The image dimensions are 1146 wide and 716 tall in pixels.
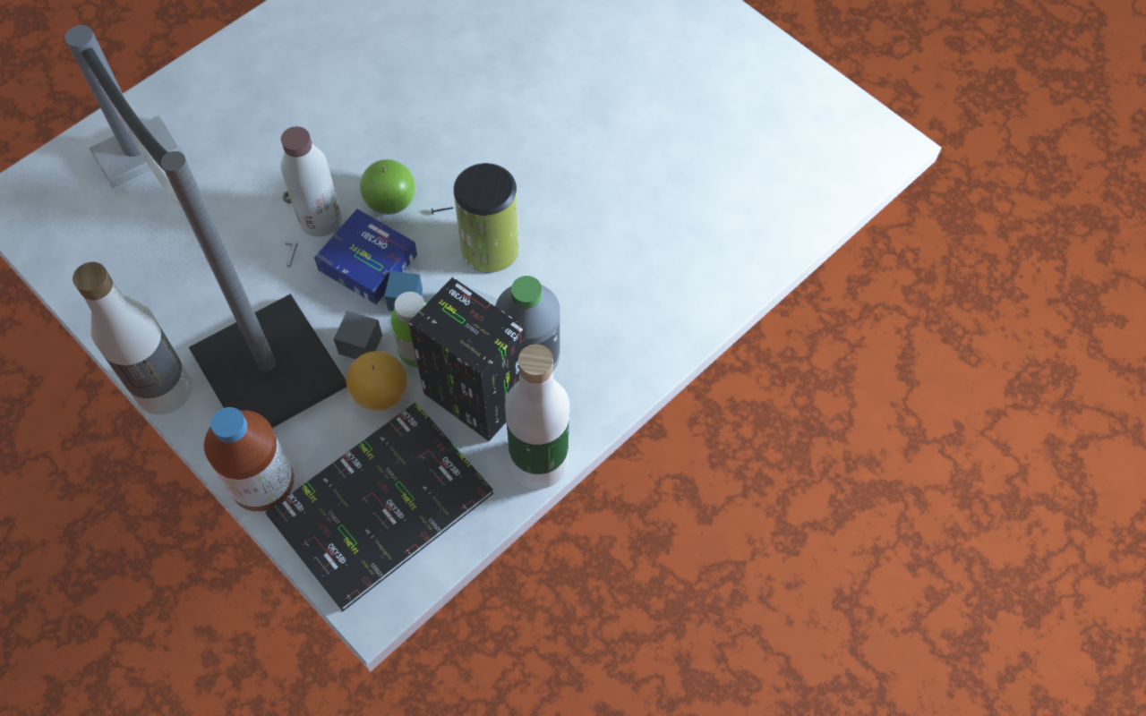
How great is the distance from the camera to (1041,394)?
2114mm

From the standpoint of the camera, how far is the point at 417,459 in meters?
1.251

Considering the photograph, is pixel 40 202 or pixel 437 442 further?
pixel 40 202

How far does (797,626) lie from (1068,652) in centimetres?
42.2

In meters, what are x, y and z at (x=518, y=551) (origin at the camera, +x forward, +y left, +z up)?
(1.973, 0.087, -0.312)

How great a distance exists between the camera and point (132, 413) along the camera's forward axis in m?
2.076

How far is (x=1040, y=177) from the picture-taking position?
7.626ft

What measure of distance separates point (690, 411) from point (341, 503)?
0.967 m

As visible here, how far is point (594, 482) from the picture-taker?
202.9 cm

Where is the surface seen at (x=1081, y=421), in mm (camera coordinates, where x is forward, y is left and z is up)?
(2091, -868, -109)

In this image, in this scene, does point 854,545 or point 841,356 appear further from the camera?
point 841,356

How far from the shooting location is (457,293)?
1173 mm

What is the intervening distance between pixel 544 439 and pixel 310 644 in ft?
3.040

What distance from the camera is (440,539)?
1224 millimetres

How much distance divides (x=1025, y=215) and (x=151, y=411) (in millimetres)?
1664

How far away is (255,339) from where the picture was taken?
122.9 centimetres
